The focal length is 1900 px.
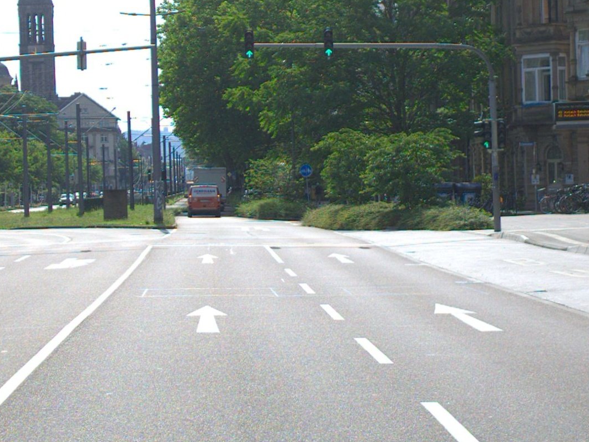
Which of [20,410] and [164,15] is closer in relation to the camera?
[20,410]

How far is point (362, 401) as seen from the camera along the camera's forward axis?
13.4m

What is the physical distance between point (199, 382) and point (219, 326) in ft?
21.0

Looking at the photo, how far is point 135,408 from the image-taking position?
1304 cm

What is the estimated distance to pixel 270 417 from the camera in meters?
12.6

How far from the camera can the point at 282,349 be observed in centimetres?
1795

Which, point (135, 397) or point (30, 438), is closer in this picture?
point (30, 438)

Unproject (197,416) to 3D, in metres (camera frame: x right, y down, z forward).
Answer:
(-0.64, 1.29, 12.68)

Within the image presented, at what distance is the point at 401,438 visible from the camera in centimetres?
1154

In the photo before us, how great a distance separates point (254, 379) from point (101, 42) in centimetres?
4105

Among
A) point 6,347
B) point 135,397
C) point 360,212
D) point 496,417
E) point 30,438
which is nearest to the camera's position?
point 30,438

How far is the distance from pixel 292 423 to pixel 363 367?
3.80 meters

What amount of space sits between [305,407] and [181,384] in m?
1.80

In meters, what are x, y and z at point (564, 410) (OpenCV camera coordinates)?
(1.82, 1.28, 12.95)

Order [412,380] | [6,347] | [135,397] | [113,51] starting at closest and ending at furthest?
[135,397] → [412,380] → [6,347] → [113,51]

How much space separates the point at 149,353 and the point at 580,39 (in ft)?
212

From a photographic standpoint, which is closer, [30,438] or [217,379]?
[30,438]

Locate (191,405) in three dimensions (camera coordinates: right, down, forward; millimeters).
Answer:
(-722, 1278, 13295)

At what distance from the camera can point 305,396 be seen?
13754mm

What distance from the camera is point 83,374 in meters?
15.4

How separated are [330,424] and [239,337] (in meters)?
7.21

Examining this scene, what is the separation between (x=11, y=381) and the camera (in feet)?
49.4

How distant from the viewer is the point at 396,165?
6642 centimetres
